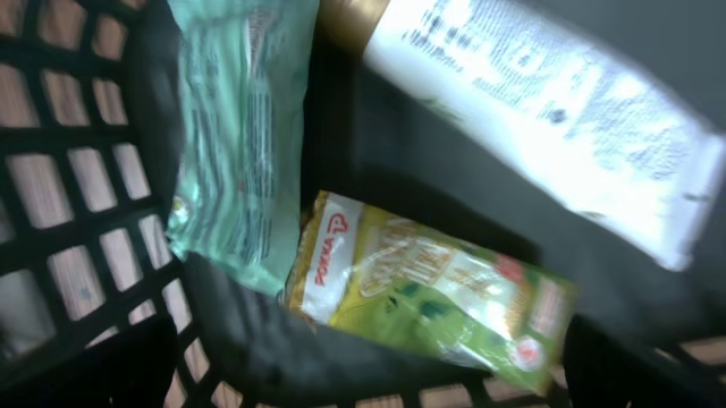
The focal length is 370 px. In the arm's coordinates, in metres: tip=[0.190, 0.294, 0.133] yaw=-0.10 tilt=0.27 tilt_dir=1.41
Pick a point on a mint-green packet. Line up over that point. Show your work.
Mint-green packet: pixel (245, 35)
Going straight down, the gripper lands at: (359, 255)
Offset right in the picture ≈ -0.046 m
Offset up in the picture ≈ 0.090 m
Picture right, in the arm's axes = (cos(yaw), sin(yaw)) = (cos(-0.10), sin(-0.10)) = (0.995, -0.100)
Picture up, in the arm's axes = (-sin(yaw), cos(yaw)) = (0.100, 0.995)
Move = offset right × picture right + offset up × picture up = -0.046 × (0.995, -0.100) + 0.090 × (0.100, 0.995) = (-0.037, 0.094) m
New position = tip + move = (0.190, 0.294) + (-0.037, 0.094) = (0.153, 0.388) m
Distance to move = √((-0.037)² + 0.094²) = 0.101 m
Already lined up (within 0.02 m)? 0.101 ≥ 0.02, so no
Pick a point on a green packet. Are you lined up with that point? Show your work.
Green packet: pixel (391, 281)
Going straight down, the gripper lands at: (359, 255)
Offset right in the picture ≈ 0.014 m
Offset up in the picture ≈ -0.013 m
Picture right, in the arm's axes = (cos(yaw), sin(yaw)) = (cos(-0.10), sin(-0.10)) = (0.995, -0.100)
Picture up, in the arm's axes = (-sin(yaw), cos(yaw)) = (0.100, 0.995)
Move = offset right × picture right + offset up × picture up = 0.014 × (0.995, -0.100) + (-0.013) × (0.100, 0.995) = (0.013, -0.014) m
New position = tip + move = (0.190, 0.294) + (0.013, -0.014) = (0.203, 0.280) m
Distance to move = √(0.013² + (-0.014)²) = 0.019 m
Lined up (within 0.02 m)? 0.019 < 0.02, so yes
